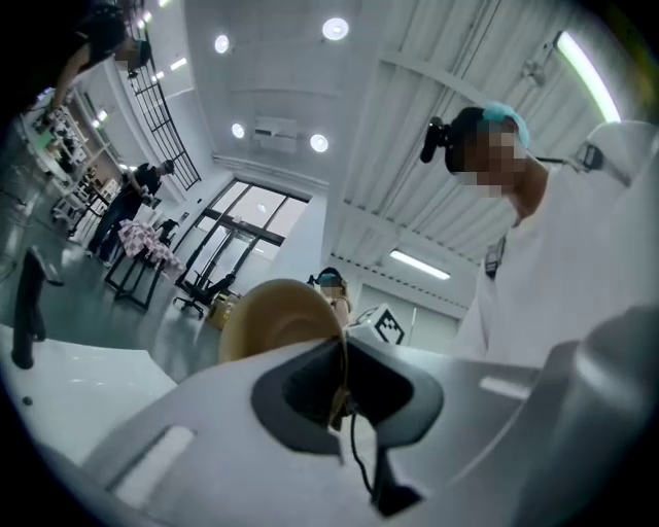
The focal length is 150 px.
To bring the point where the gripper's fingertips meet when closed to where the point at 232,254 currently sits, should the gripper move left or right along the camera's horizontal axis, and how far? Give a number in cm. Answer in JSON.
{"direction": "left", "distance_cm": 313.2}

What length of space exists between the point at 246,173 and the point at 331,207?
186.93 inches

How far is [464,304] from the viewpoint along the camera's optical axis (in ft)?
12.495

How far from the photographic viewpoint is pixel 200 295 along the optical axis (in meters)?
2.390

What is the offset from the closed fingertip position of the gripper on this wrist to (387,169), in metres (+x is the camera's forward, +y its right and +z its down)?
(1.589, 0.604, -1.167)

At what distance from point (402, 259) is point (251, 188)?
5.747 m

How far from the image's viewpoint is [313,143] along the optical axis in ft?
12.775

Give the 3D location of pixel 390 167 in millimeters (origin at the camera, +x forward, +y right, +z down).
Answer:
(1665, 642, -1125)

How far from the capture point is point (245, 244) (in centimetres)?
430.4

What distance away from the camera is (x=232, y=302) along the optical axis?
9.505 ft

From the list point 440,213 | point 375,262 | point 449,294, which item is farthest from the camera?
point 449,294

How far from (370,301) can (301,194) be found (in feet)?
13.572

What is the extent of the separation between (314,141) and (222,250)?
13.802ft

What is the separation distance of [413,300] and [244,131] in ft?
25.142

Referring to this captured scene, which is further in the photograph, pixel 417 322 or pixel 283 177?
pixel 283 177

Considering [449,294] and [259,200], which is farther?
[259,200]

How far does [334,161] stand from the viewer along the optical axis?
5.262 ft

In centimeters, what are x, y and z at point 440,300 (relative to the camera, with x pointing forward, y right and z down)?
(410.2, 307.4, 120.1)

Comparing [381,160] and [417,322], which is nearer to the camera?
[381,160]

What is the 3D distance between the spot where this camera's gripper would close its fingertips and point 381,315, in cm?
11.7

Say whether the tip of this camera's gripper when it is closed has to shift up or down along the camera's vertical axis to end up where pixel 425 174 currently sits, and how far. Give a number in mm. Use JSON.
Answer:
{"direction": "up", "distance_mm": 1073}

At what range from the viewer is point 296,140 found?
13.236 ft

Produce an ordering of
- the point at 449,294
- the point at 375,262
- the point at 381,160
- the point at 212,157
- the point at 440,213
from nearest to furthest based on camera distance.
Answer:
the point at 381,160, the point at 440,213, the point at 375,262, the point at 449,294, the point at 212,157

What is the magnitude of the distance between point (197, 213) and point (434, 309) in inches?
316.86

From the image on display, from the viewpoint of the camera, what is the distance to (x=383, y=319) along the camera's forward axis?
208 millimetres

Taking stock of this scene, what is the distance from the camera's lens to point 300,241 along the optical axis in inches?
165.17

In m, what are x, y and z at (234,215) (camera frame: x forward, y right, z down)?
(4.569, -3.473, -1.501)
